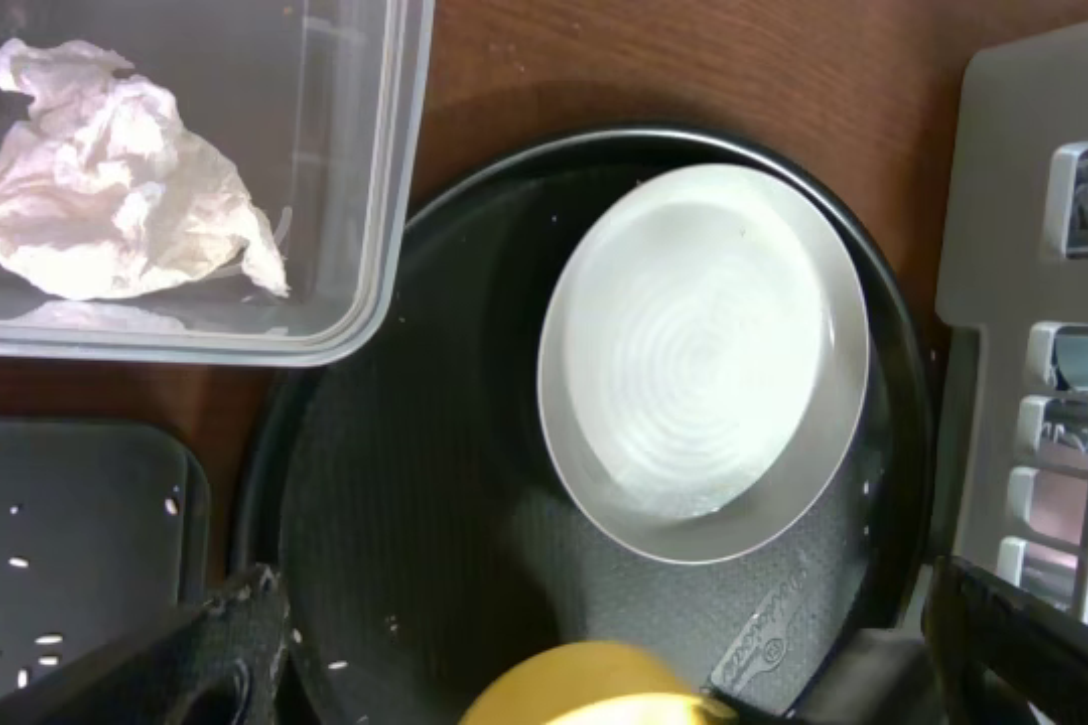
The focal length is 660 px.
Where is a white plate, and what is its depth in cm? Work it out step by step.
Position in the image: (706, 343)
Opposite edges: (703, 166), (703, 560)
Span in the image = 560 - 166 = 394 px
Actual span ≈ 19.0 cm
Depth = focal length × actual span / span in the image = 660 × 19.0 / 394 = 31.8 cm
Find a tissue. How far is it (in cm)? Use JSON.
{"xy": [115, 214], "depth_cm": 16.7}
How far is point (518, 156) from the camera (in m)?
0.261
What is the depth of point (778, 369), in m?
0.351
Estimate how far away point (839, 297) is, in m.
0.354
